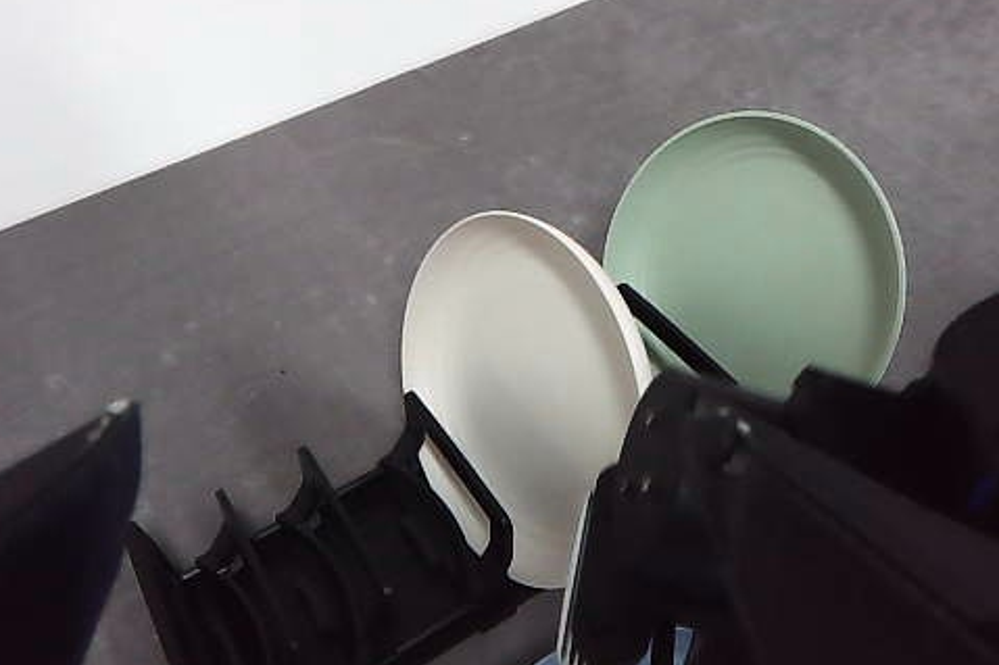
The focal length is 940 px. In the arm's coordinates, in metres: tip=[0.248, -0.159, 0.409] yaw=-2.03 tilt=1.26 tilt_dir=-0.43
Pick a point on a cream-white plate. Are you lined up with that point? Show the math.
Cream-white plate: pixel (516, 365)
Where the gripper would land if lowered straight down: below the picture
Error right in the picture ~ 0.029 m
Error up in the picture ~ 0.290 m
Picture right, in the arm's axes = (cos(yaw), sin(yaw)) = (cos(-2.03), sin(-2.03)) = (-0.443, -0.896)
Picture up, in the arm's axes = (-sin(yaw), cos(yaw)) = (0.896, -0.443)
Move = error right * picture right + error up * picture up = 0.029 * (-0.443, -0.896) + 0.290 * (0.896, -0.443) = (0.247, -0.154) m
Target = tip + move = (0.248, -0.159) + (0.247, -0.154) = (0.495, -0.313) m
Distance to move = sqrt(0.247**2 + (-0.154)**2) = 0.291 m
Lined up (within 0.02 m)? 0.291 >= 0.02, so no
